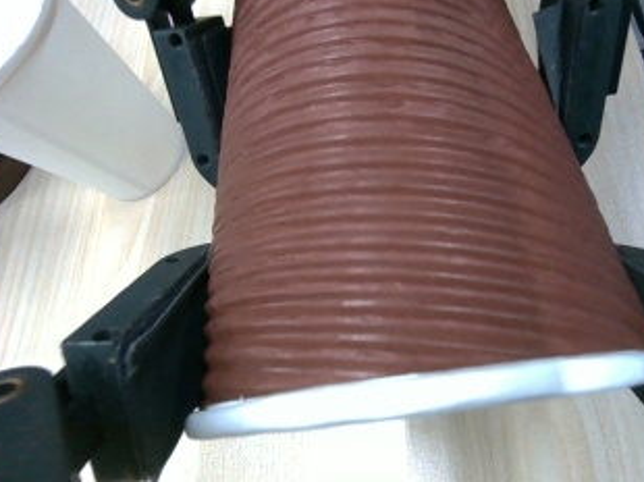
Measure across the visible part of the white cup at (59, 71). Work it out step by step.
Physical size ≈ 6.4 cm
Opposite edges: (24, 161), (82, 17)
Size in the image = √((82 − 24)² + (161 − 17)²) = 155 px
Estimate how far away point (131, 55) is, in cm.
28.3
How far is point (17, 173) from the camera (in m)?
0.265
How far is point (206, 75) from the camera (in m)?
0.109
